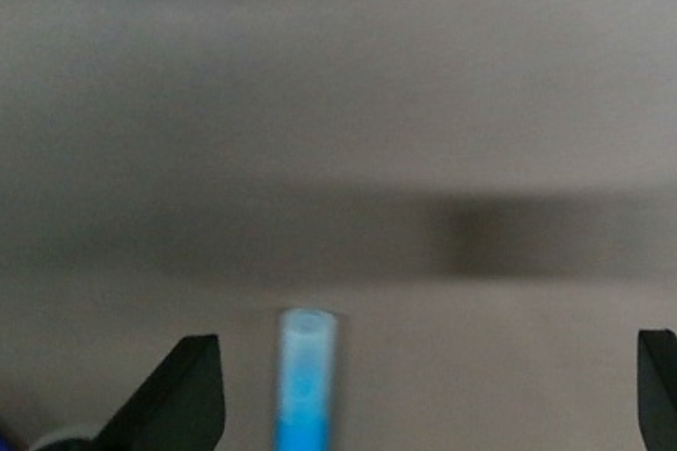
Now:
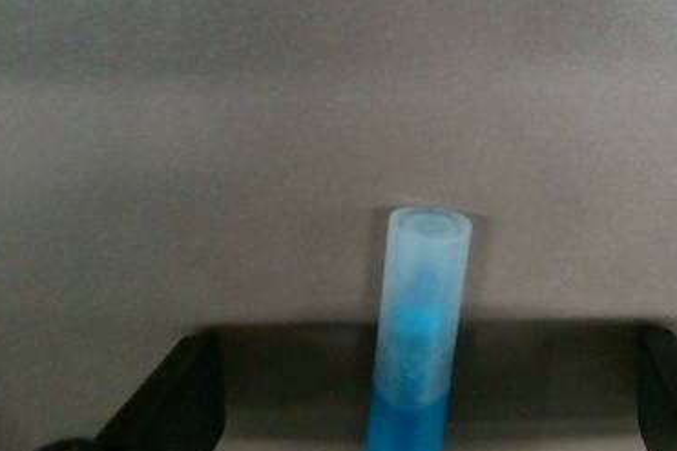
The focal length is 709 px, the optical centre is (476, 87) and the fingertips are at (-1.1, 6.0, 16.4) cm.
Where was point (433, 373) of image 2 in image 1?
[314, 410]
